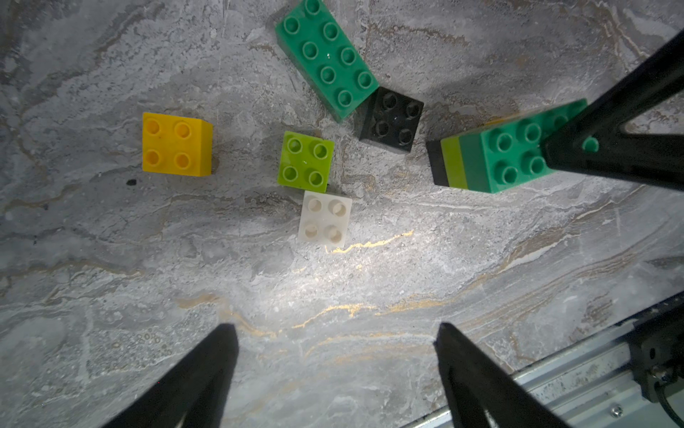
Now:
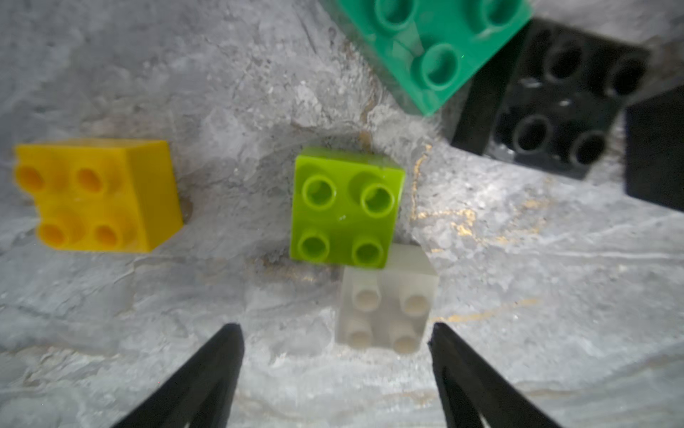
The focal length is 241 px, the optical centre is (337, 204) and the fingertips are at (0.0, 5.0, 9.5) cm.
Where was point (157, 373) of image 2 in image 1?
[164, 290]
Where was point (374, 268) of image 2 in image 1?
[320, 190]
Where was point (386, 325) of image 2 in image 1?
[325, 225]
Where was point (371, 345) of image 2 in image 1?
[318, 239]
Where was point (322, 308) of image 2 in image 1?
[289, 235]
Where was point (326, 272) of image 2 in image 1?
[293, 210]
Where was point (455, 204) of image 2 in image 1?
[364, 172]
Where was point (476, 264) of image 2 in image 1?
[377, 208]
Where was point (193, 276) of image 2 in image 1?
[209, 209]
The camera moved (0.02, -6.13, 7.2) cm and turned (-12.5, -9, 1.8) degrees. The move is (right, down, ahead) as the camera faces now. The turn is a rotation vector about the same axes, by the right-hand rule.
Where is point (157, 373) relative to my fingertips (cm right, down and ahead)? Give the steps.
In image 1: (164, 290)
Lens distortion: small
Without the rotation = (164, 290) rotated by (12.5, 9, -1.8) degrees = (224, 233)
Parallax in y = 233 − 373 = -140 px
Pixels from centre = 233 − 204 = 29 px
Depth = (focal length × move down − pixels from centre × move ahead) / parallax = (241 × (-6.13) − 29 × 7.2) / (-140) = (-1477.33 − 208.8) / (-140) = -1686.13 / (-140) = 12.0 cm
Right of the camera ≈ -9.0 cm
Down from the camera ≈ 7.9 cm
Offset = (right, down, depth) − fingertips = (-9.0, 7.9, 12.0) − (0.0, 5.0, 9.5) = (-9.0, 2.9, 2.5) cm
Would closing now pinch that exact spot? no
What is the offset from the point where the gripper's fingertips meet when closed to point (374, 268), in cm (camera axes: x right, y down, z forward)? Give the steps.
In image 1: (320, 190)
Lens distortion: small
Without the rotation = (320, 190) rotated by (12.5, 9, -1.8) degrees = (357, 136)
Parallax in y = 136 − 268 = -132 px
Pixels from centre = 136 − 204 = -68 px
Depth = (focal length × move down − pixels from centre × move ahead) / parallax = (241 × (-6.13) − (-68) × 7.2) / (-132) = (-1477.33 − (-489.6)) / (-132) = -987.73 / (-132) = 7.5 cm
Right of the camera ≈ 1.2 cm
Down from the camera ≈ 1.8 cm
Offset = (right, down, depth) − fingertips = (1.2, 1.8, 7.5) − (0.0, 5.0, 9.5) = (1.2, -3.2, -2.0) cm
Would closing now pinch that exact spot? no
